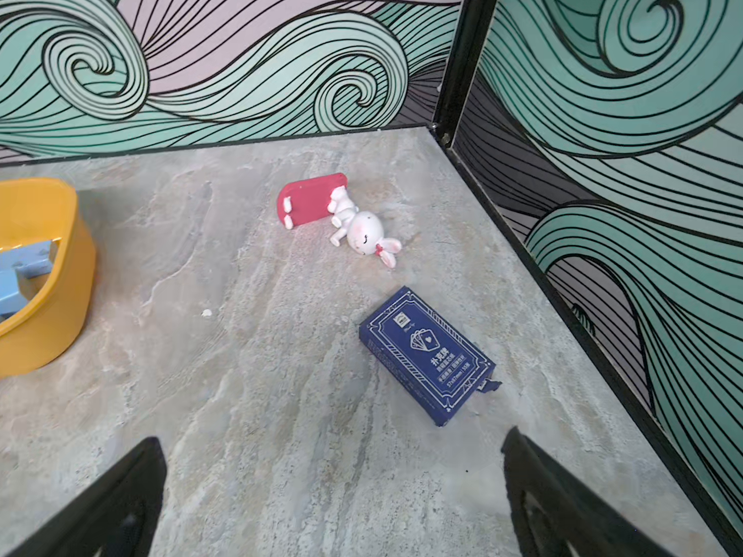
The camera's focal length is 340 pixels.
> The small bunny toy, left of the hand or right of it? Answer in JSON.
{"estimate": "right"}
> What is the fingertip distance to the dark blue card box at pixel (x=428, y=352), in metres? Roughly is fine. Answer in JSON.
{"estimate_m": 0.20}
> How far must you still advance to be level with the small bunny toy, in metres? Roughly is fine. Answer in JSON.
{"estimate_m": 0.25}
